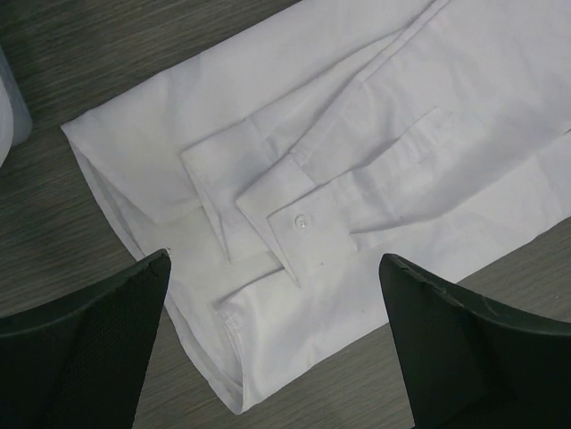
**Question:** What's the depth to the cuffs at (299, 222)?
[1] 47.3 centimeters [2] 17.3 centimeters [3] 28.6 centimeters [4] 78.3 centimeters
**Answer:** [3]

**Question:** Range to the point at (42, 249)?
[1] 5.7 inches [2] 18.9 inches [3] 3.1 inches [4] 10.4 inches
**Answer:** [4]

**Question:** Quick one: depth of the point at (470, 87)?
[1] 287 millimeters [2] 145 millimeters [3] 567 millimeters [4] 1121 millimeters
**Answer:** [1]

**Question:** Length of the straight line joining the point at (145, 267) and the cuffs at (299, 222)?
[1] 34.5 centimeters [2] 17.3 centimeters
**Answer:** [2]

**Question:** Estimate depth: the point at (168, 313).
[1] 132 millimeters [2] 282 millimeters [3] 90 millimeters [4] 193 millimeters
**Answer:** [2]

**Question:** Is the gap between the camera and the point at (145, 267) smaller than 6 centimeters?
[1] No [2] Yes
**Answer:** [1]

